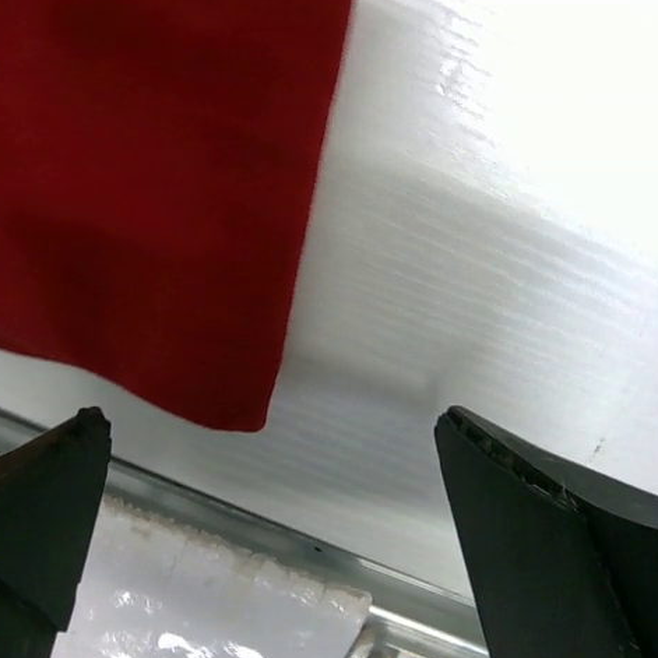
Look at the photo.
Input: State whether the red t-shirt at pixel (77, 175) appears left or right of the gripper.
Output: left
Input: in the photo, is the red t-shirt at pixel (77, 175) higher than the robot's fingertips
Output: yes
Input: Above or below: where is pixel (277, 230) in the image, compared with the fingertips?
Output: above
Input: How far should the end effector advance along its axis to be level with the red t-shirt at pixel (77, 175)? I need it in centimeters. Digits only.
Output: 4.1
